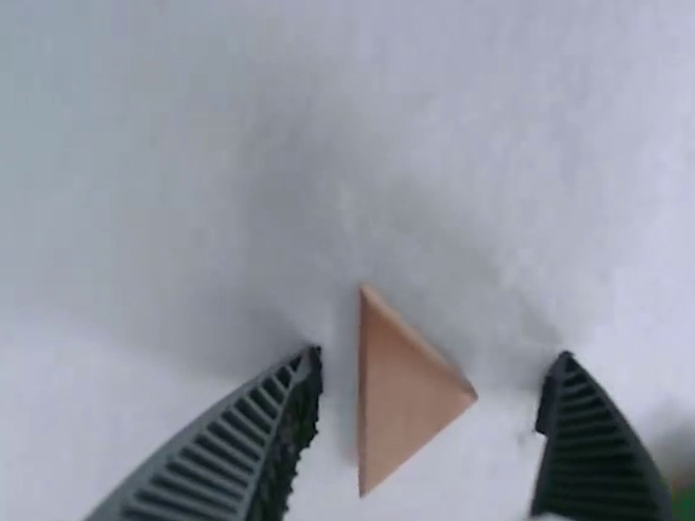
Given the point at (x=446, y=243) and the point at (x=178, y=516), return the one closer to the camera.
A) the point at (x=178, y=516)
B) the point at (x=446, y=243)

A

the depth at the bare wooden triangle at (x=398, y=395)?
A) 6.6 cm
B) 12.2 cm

B

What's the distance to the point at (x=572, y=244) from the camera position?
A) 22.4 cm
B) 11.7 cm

B

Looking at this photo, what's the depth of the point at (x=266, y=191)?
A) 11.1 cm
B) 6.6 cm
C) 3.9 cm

A

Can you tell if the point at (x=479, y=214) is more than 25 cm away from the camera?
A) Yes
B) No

B

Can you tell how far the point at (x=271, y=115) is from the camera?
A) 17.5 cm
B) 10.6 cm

B

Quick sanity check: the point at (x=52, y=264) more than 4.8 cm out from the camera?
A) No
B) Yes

B

